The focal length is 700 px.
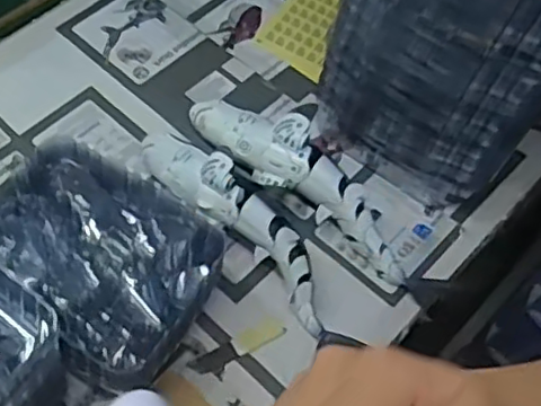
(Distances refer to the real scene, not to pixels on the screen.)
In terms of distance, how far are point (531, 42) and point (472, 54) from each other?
0.152 ft

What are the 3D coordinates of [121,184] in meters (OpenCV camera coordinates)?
(-0.146, -0.018, 0.665)

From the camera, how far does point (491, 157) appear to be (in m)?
0.71

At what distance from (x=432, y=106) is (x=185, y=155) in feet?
0.78

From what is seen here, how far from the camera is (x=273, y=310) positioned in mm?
703

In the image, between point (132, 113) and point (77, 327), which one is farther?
point (132, 113)

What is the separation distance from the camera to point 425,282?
2.424 feet

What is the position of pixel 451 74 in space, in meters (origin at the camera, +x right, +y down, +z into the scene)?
(0.153, -0.112, 0.642)

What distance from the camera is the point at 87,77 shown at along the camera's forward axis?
2.688 feet

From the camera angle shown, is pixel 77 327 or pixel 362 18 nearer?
pixel 77 327

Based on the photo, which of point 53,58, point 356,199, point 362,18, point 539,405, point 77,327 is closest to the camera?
point 539,405

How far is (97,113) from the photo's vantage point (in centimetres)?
78.6

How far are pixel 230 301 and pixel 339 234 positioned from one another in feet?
0.45

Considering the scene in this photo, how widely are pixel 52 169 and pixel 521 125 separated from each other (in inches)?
16.96

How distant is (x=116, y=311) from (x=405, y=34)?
0.35m

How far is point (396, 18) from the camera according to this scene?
2.092 feet

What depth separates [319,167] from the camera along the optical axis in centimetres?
73.7

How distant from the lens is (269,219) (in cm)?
67.2

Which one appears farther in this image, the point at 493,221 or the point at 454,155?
the point at 493,221

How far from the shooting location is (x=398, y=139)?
2.395 ft

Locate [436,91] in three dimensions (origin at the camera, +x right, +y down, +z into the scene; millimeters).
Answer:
(146, -101, 663)

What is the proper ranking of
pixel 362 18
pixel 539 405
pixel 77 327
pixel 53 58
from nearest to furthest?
1. pixel 539 405
2. pixel 77 327
3. pixel 362 18
4. pixel 53 58
